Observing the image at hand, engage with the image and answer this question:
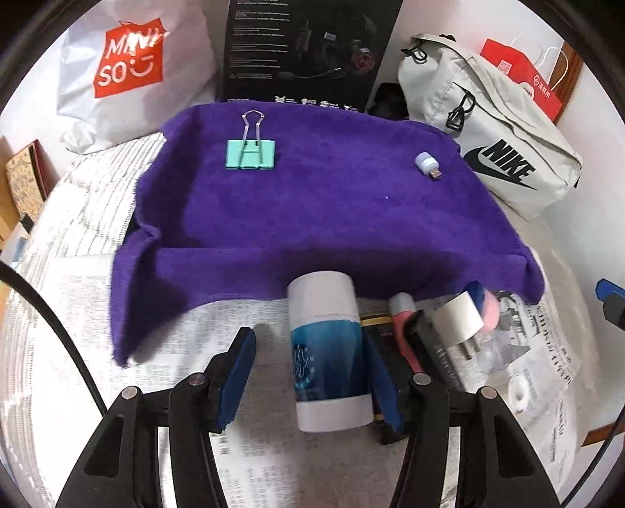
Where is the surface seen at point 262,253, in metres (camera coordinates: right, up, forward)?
(-0.022, 0.009, 0.115)

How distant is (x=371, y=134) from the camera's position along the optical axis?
24.9 centimetres

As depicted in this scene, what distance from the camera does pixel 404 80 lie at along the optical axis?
0.271m

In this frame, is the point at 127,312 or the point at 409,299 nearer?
the point at 127,312

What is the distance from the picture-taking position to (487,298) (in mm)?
150

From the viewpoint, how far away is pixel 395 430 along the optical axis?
6.3 centimetres

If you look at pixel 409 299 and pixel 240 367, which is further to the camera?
pixel 409 299

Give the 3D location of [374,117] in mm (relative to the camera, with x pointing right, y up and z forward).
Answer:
(80, 188, 241)

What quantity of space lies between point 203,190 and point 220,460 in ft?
0.618

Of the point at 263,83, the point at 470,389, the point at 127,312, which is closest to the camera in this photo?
the point at 127,312

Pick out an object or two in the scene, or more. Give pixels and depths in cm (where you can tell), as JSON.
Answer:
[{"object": "white shopping bag", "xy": [129, 74]}, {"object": "small white USB light", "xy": [427, 164], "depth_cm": 23.5}, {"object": "purple towel", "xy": [313, 219], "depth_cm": 17.5}, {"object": "white plug", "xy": [457, 321], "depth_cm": 13.0}, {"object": "mint-green binder clip", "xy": [251, 155], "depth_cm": 19.0}]

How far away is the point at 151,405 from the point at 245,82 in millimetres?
344

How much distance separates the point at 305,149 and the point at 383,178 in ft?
0.279

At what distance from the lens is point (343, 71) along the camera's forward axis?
0.238m

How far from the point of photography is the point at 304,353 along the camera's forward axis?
0.101 meters

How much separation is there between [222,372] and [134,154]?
269 mm

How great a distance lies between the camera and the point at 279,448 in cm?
9.9

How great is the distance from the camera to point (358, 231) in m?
0.177
